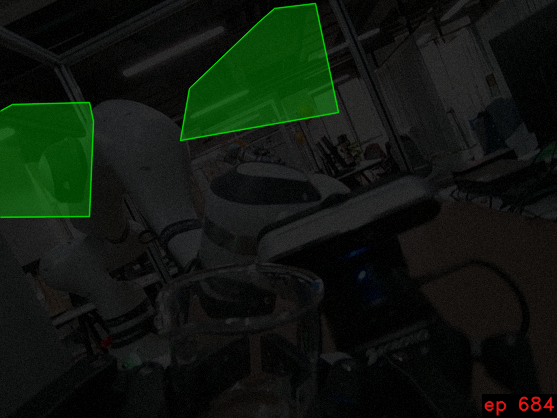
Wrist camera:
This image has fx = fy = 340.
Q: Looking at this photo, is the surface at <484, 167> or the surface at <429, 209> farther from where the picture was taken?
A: The surface at <484, 167>.
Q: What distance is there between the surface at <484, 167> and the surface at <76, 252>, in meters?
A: Approximately 1.365 metres.
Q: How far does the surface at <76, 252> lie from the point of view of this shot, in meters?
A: Approximately 0.726 metres.
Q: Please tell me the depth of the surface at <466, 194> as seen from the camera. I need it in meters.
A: Approximately 1.152 metres.
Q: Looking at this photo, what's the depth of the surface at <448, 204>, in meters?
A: Approximately 1.179 metres.
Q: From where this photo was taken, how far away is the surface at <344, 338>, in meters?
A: Approximately 0.201 metres.
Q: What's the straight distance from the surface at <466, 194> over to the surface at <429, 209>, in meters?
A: Approximately 1.119 metres.
